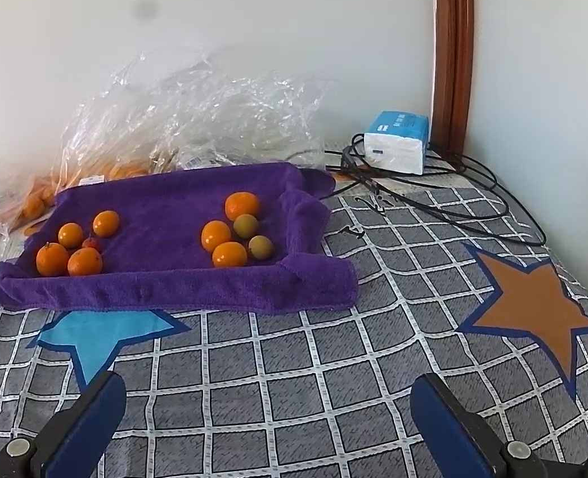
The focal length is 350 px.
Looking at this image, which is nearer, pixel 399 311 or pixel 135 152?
pixel 399 311

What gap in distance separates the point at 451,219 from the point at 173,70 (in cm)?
47.3

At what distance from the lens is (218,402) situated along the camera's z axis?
0.737 ft

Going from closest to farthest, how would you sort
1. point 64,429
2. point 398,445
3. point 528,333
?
point 64,429
point 398,445
point 528,333

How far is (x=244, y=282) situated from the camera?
286 mm

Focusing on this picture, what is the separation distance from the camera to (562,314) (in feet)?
0.87

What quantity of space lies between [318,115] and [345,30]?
0.17 meters

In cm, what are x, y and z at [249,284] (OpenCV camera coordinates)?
(-3.7, 3.7, 28.6)

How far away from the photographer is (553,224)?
1.338 feet

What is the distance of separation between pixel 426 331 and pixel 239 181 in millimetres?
299

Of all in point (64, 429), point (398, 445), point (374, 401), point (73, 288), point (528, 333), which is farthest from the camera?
point (73, 288)

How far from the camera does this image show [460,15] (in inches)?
18.63

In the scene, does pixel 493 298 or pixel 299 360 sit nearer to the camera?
pixel 299 360

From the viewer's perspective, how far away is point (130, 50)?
1.524ft

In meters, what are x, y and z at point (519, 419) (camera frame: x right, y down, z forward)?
(0.169, 0.124, 0.188)

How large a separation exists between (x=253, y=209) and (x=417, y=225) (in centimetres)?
19.0

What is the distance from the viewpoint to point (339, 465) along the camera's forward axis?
183mm

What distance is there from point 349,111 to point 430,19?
0.839 feet

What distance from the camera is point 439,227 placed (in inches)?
15.15

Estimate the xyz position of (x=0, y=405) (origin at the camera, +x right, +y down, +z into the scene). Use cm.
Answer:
(-26.6, 14.3, 20.2)

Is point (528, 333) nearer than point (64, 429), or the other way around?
point (64, 429)

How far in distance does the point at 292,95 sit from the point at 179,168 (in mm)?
189

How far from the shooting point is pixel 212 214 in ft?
1.36
